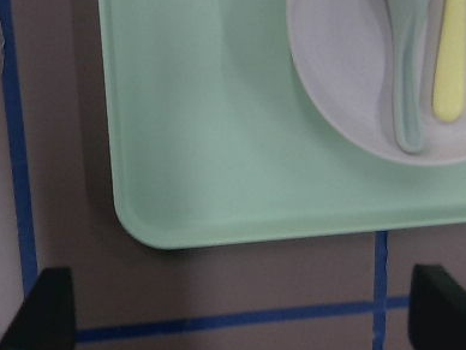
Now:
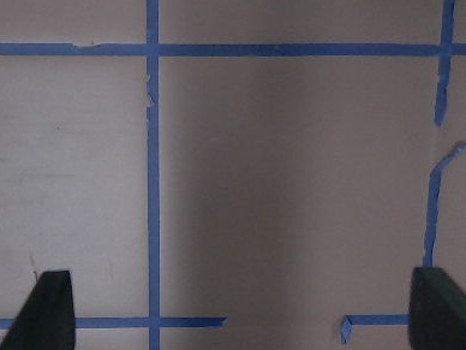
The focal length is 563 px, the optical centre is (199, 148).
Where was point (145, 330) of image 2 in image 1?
out of view
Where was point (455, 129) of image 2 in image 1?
out of view
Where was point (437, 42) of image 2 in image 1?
[370, 298]
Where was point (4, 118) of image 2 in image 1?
out of view
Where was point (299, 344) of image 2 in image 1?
out of view
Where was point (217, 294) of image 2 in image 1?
out of view
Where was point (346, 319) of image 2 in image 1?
out of view
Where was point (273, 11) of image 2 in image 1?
[180, 284]
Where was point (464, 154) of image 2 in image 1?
out of view
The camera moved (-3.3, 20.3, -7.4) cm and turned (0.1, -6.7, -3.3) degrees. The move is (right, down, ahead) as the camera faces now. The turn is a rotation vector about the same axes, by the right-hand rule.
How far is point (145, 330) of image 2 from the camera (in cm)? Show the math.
In image 1: out of view, so can't triangulate
Estimated depth: about 50.0 cm
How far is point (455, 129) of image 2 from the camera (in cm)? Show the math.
In image 1: out of view, so can't triangulate
Estimated depth: about 47.3 cm
